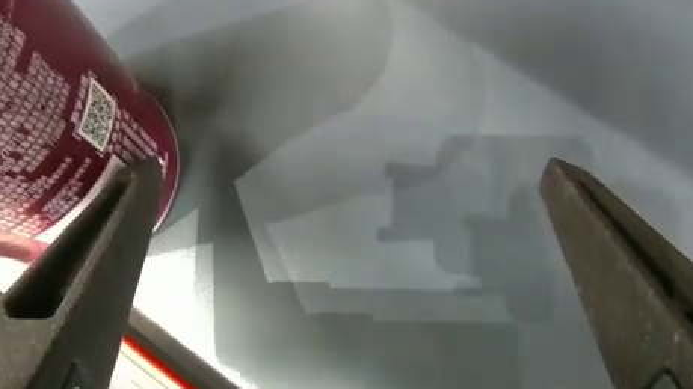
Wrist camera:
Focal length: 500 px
How far does the camera sit from the spot at (195, 162) in mm? A rough figure will do. Answer: 160
Estimate how far from the lens the spot at (467, 383) is. In mm, please. A rough figure will do. Answer: 149
distance camera the spot at (103, 172)
In mm, please. A rough figure will do. Answer: 115
Tell me the distance between the camera and the spot at (535, 174). In mm, please. A rough figure will do. Answer: 169
Determine whether the spot at (425, 79) is positioned at a distance of less than 400 millimeters from the camera. Answer: yes
